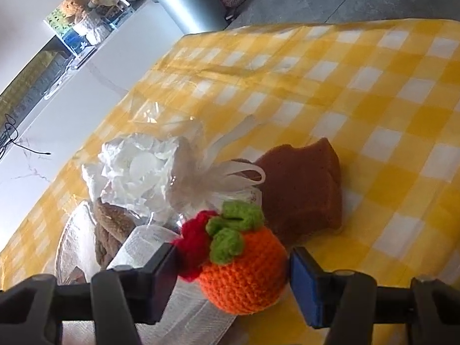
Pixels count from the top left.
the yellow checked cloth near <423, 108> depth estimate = 0.27 meters
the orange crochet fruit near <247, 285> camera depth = 0.12 meters
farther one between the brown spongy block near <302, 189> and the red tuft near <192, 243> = The brown spongy block
